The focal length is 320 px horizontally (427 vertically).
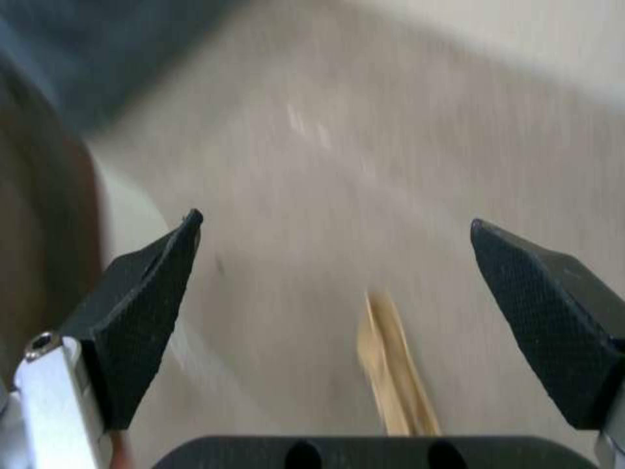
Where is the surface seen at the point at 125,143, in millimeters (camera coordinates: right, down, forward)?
(-449, -168, 759)

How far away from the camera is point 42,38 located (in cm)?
59.1

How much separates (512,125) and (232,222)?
0.584 m

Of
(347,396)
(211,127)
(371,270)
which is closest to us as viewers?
(347,396)

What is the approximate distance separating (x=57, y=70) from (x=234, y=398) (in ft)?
1.905

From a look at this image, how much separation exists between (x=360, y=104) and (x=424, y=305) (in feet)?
1.253

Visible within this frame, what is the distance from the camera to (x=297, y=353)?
19.70 inches

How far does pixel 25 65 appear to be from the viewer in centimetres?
57.4

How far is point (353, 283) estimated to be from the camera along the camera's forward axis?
54.0cm

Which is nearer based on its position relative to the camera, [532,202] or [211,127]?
[532,202]

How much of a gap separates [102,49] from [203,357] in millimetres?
550

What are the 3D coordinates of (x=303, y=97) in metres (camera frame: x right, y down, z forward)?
(-0.024, -0.248, 0.755)

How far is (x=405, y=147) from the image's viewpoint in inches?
25.76

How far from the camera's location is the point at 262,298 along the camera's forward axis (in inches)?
21.57

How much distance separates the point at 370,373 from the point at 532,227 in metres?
0.344

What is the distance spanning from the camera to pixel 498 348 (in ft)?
1.542

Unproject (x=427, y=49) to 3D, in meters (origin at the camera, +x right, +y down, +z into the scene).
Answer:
(0.279, -0.346, 0.780)

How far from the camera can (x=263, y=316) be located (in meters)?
0.533

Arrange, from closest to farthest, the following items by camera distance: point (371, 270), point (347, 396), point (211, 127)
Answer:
1. point (347, 396)
2. point (371, 270)
3. point (211, 127)

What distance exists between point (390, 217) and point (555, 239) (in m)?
0.271

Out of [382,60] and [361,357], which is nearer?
[361,357]

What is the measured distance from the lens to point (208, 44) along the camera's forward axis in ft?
2.943

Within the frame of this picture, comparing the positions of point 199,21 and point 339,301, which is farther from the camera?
point 199,21
